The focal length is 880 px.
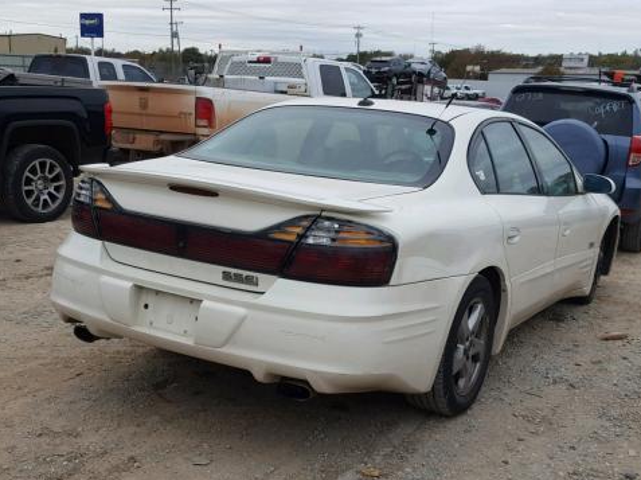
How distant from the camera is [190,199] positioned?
3868 millimetres

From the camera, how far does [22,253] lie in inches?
305

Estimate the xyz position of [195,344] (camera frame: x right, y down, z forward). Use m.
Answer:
(-0.54, 0.45, 3.76)

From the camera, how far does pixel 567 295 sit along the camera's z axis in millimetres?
6179

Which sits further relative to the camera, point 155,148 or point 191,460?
point 155,148

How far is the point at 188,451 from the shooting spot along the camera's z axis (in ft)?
12.7

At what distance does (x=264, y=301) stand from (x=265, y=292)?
0.05m

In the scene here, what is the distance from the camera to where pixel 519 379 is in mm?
5167

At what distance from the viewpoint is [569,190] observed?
19.3 ft

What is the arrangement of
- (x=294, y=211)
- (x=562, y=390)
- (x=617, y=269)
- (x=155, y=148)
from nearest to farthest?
(x=294, y=211) → (x=562, y=390) → (x=617, y=269) → (x=155, y=148)

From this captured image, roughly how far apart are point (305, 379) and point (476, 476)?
0.89 m

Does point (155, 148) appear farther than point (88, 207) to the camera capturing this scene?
Yes

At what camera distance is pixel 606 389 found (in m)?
5.09

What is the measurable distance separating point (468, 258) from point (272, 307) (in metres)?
1.07

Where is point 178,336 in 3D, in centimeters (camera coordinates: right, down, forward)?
(-62, 42, 382)

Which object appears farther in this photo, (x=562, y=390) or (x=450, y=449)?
(x=562, y=390)

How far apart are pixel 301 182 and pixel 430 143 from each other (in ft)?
2.69

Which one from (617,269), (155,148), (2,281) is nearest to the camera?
(2,281)

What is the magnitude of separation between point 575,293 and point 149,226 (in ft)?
11.8

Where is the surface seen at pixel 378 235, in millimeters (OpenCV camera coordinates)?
(237, -16, 3632)

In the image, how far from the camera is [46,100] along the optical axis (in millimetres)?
9124

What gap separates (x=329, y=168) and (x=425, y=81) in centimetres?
1862

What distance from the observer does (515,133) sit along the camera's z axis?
5372 mm
